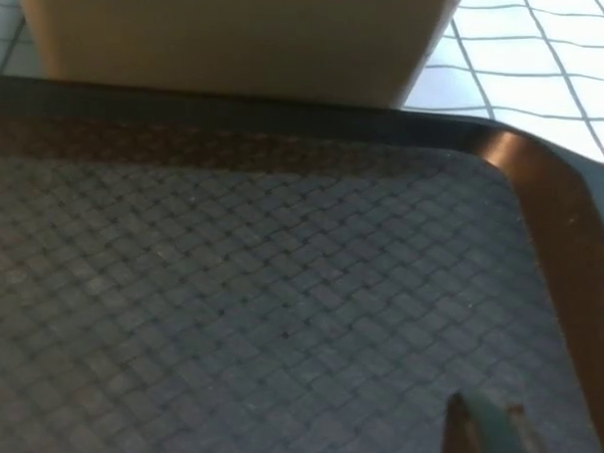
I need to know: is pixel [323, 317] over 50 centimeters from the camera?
No
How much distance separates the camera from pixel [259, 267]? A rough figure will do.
35 centimeters or so.
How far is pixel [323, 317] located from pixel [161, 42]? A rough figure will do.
Straight line: 15 centimeters.
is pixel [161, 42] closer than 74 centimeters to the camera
Yes
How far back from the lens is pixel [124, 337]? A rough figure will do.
Its depth is about 31 centimeters.
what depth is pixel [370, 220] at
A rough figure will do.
Close to 38 centimeters.
